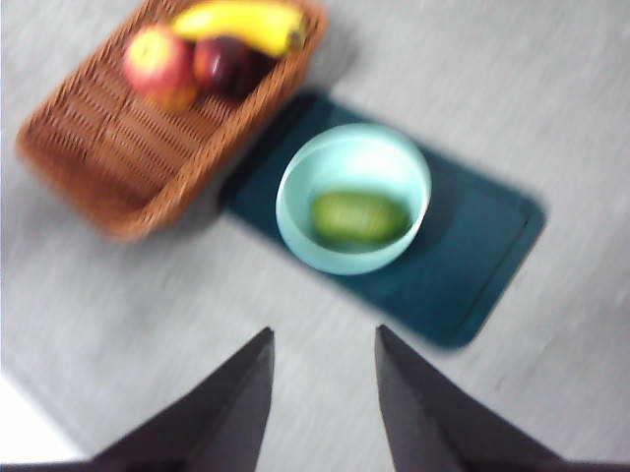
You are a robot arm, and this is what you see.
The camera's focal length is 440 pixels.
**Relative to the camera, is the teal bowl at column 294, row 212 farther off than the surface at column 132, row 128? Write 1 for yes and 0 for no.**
0

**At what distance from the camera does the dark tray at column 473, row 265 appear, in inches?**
14.6 in

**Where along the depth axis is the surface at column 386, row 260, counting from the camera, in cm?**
33.8 cm

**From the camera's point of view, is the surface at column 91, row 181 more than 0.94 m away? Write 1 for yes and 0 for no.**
0

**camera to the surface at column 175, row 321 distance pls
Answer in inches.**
15.9 in

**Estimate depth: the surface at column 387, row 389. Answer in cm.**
10.4 cm

